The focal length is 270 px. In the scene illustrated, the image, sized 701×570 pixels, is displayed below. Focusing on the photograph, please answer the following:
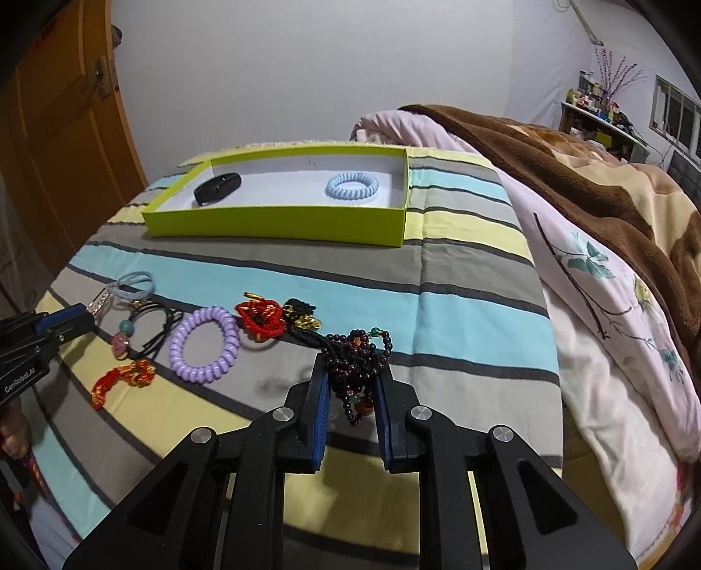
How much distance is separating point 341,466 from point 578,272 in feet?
1.15

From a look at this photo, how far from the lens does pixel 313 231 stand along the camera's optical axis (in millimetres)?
206

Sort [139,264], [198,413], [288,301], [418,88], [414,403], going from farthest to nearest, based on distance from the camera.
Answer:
[418,88] > [139,264] > [288,301] > [198,413] > [414,403]

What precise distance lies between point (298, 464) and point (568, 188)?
0.62 metres

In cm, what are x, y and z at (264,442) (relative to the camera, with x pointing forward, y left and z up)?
(6.3, 2.3, -4.0)

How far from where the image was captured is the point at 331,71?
0.94 meters

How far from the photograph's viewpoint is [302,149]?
300 mm

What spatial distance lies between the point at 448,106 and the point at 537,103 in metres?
1.51

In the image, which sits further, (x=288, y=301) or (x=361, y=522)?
(x=288, y=301)

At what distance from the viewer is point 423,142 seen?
47.9 cm

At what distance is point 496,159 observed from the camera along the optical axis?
0.45 m

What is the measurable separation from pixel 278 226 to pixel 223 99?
1215 millimetres

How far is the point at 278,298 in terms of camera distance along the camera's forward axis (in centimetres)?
17.6

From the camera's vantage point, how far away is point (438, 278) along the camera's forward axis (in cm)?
17.7

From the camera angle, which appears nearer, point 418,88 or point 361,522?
point 361,522

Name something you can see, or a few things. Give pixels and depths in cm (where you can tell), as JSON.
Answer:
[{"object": "black-and-gold knot charm", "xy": [300, 316], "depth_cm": 15.3}, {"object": "dark bead bracelet", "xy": [357, 364]}]

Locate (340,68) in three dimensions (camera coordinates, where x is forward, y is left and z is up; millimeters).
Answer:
(936, 42, 1063)

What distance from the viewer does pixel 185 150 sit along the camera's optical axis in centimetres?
102.1
